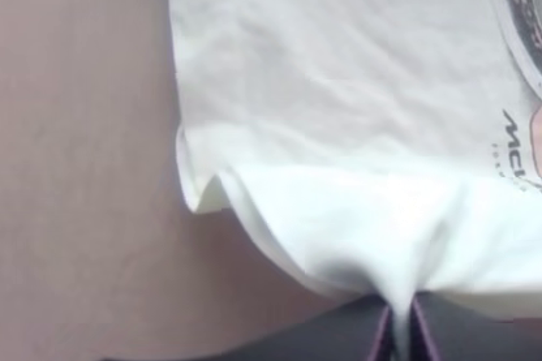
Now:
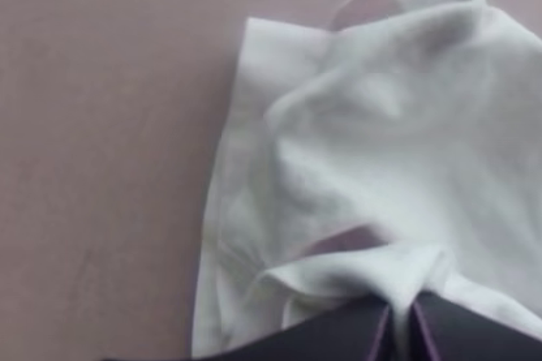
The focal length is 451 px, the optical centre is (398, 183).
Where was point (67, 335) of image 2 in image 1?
[70, 16]
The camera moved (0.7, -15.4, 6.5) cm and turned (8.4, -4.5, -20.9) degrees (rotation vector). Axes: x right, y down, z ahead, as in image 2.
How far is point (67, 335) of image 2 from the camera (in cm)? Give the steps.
Match in image 1: (70, 16)
Lens distortion: too large to triangulate
Estimated depth ~ 11.8 cm
